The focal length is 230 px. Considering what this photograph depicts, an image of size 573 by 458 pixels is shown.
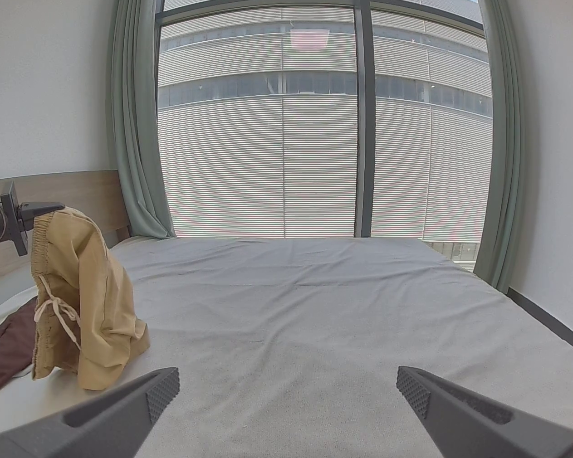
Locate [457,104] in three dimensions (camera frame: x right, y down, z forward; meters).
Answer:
(1.152, -0.872, 1.286)

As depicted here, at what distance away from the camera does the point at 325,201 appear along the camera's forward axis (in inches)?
61.89

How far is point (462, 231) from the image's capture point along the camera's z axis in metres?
1.435

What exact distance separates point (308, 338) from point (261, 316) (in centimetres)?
15.7

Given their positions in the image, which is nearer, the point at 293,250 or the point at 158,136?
the point at 293,250

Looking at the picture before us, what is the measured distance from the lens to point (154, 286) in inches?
30.42

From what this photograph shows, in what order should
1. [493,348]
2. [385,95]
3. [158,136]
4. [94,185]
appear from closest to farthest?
[493,348] → [94,185] → [385,95] → [158,136]

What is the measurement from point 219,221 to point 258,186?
0.362m

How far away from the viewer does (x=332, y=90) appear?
1438 mm

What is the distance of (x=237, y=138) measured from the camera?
1.487 meters

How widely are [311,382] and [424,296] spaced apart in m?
0.515

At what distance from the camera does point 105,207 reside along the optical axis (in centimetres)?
127.7

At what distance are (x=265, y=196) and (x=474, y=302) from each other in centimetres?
129.0

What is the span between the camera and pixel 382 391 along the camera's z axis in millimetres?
342

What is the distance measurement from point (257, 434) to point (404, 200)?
150.2cm

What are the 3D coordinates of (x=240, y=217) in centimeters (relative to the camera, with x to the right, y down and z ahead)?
(-31.0, -8.2, 158.3)

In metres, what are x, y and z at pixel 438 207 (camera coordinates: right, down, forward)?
(1.021, -0.166, 1.426)

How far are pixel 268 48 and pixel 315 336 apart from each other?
5.616ft

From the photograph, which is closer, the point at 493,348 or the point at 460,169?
the point at 493,348

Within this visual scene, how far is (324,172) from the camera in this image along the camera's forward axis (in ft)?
5.049

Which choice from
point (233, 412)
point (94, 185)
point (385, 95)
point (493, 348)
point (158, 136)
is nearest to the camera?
point (233, 412)

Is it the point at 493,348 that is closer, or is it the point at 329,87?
the point at 493,348

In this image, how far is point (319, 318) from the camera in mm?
593
